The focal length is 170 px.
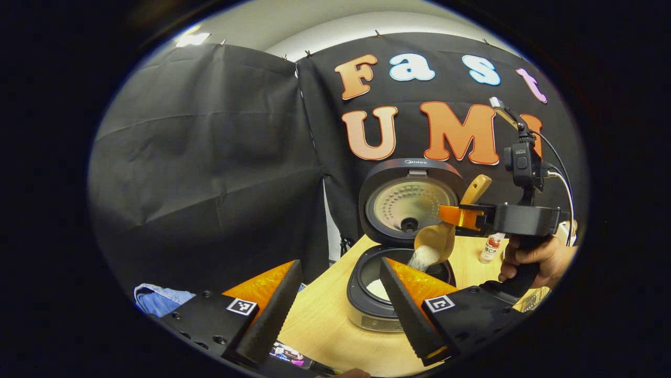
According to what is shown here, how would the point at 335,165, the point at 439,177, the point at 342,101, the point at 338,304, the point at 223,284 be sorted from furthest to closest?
the point at 335,165 → the point at 342,101 → the point at 223,284 → the point at 338,304 → the point at 439,177

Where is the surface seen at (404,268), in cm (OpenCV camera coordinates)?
(5.8, 7.0, 11.7)

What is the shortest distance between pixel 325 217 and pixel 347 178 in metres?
0.361

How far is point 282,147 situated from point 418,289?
856 mm

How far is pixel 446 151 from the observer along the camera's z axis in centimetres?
57.2

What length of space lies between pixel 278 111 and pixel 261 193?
0.511 meters

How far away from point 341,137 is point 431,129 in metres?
0.525

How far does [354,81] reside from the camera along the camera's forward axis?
2.413ft

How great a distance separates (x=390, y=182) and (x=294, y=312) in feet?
1.413

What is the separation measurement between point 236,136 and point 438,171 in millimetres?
705

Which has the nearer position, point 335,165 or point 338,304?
point 338,304

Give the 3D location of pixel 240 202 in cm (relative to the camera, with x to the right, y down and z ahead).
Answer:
(-37.1, 4.2, 58.8)

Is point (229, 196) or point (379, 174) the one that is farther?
point (229, 196)

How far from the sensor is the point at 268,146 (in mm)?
724

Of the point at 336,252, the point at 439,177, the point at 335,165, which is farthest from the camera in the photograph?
the point at 336,252

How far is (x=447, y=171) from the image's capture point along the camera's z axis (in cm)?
23.0

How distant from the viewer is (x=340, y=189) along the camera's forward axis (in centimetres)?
108.2

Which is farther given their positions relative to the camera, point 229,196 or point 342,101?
point 342,101

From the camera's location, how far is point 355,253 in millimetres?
625

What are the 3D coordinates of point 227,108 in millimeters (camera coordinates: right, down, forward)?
(-455, -403, 515)

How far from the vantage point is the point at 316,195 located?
105.2cm

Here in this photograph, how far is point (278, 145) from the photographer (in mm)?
781

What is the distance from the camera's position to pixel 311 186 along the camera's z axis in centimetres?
100.0
